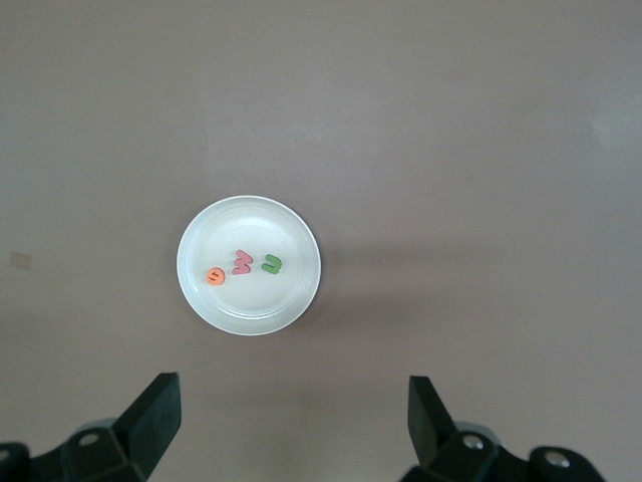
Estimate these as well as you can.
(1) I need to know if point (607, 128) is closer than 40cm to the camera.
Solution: Nope
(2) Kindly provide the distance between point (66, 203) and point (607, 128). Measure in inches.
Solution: ~30.3in
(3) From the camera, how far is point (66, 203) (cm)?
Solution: ~54.6cm
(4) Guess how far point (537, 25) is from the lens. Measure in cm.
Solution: ~51.8cm
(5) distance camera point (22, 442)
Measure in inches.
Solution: ~23.3in
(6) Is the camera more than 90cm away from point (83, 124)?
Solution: Nope
